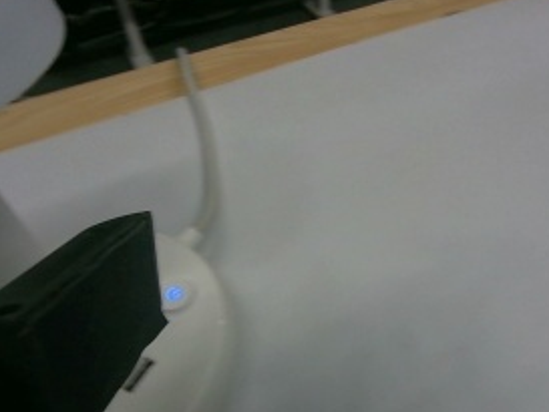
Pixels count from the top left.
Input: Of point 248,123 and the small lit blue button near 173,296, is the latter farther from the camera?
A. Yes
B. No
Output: B
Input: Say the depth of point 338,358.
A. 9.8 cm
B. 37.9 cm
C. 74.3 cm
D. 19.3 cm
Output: D
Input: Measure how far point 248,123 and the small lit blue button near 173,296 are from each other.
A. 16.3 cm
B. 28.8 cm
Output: A
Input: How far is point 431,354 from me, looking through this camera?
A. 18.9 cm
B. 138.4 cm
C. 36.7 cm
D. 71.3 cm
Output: A
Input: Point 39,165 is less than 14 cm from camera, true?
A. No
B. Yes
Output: A
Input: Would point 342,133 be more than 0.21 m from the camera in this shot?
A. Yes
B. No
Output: A
